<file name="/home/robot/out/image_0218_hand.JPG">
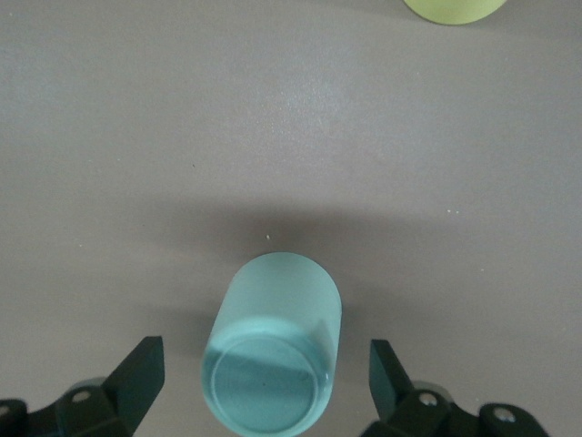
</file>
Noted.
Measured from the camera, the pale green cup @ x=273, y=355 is fourteen centimetres away.
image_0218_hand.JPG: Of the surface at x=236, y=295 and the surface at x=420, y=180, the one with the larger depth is the surface at x=420, y=180.
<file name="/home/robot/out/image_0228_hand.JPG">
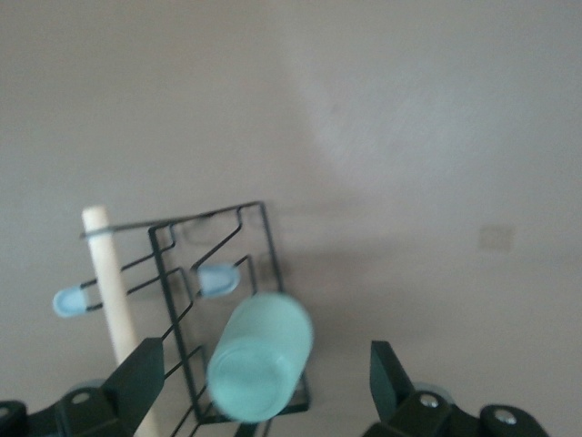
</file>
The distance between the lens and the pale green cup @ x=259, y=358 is twenty-two centimetres.
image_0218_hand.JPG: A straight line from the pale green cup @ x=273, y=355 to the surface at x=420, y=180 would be thirteen centimetres long.
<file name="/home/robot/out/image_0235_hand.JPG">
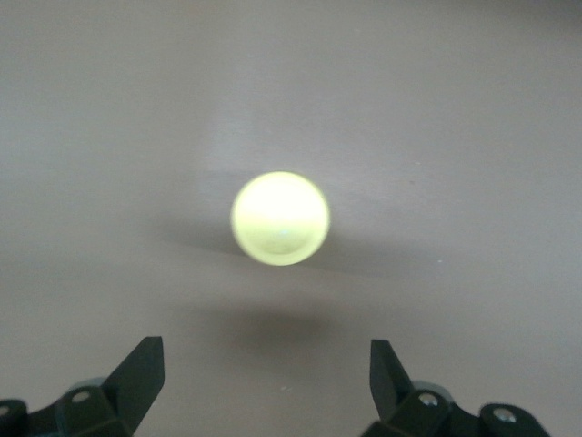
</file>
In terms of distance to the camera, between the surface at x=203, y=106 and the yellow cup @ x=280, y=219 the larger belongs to the surface at x=203, y=106.
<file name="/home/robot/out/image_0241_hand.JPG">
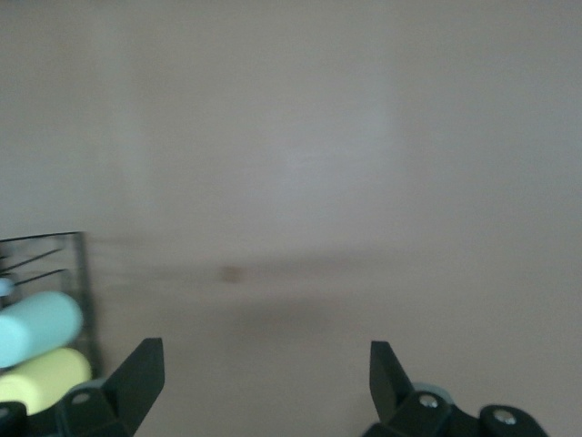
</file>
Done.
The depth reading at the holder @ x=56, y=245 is fifty-two centimetres.
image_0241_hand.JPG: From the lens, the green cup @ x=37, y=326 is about thirty-nine centimetres away.
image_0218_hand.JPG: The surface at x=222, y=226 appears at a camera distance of twenty-two centimetres.
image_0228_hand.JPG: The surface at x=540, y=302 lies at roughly thirty-three centimetres from the camera.
